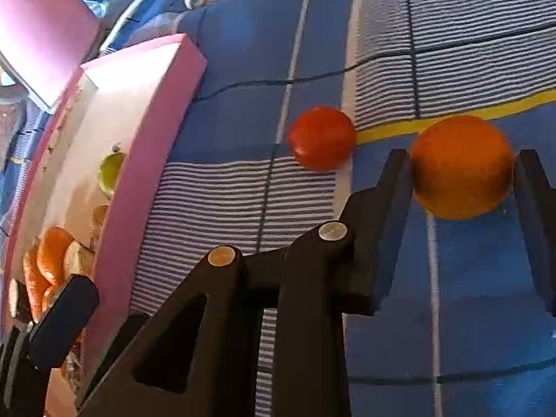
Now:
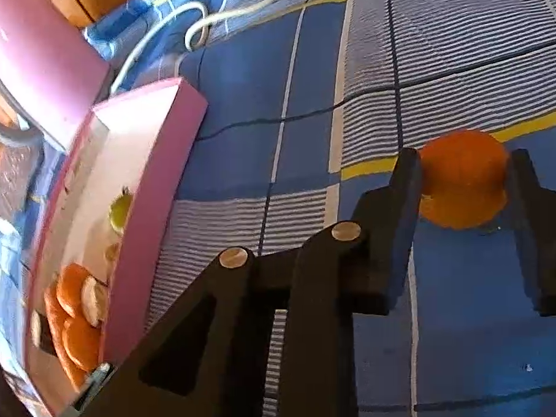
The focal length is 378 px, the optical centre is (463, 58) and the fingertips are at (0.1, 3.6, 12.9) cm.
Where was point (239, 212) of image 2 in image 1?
[239, 174]
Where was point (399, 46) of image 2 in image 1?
[415, 13]
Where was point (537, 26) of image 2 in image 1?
[554, 5]
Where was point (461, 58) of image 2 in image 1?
[478, 29]
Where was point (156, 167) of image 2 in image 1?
[150, 127]
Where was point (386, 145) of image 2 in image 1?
[402, 109]
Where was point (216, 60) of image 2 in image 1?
[217, 20]
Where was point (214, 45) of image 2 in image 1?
[215, 5]
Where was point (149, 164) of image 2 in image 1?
[144, 123]
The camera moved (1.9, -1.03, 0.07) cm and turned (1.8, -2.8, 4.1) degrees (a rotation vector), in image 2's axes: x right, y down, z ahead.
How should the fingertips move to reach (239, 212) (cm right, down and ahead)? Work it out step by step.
Match in image 1: (239, 174)
Lens distortion: too large to triangulate
Depth: about 16.7 cm
Right of the camera: about -12.2 cm
Down from the camera: about 8.4 cm
Offset = (right, down, depth) - fingertips = (-12.2, 8.4, 16.7) - (0.1, 3.6, 12.9) = (-12.3, 4.8, 3.8) cm
Between the fingers? no
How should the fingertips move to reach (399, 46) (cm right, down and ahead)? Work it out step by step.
Match in image 1: (415, 13)
Lens distortion: small
With the camera's turn undone = (415, 13) rotated by (-1.8, 2.8, -4.1) degrees = (431, 28)
Parallax in x = 431 - 399 = 32 px
Pixels from centre = 431 - 463 = -32 px
Depth = (focal length * move right - pixels from centre * move ahead) / parallax = (378 * 1.9 - (-32) * 0.07) / 32 = (718.2 - (-2.24)) / 32 = 720.44 / 32 = 22.5 cm
Right of the camera = (x - centre x) * depth / focal length = (399 - 463) * 22.5 / 378 = -3.8 cm
Down from the camera = (y - centre y) * depth / focal length = (46 - 58) * 22.5 / 378 = -0.7 cm
Offset = (right, down, depth) - fingertips = (-3.8, -0.7, 22.5) - (0.1, 3.6, 12.9) = (-3.9, -4.3, 9.6) cm
Between the fingers? no
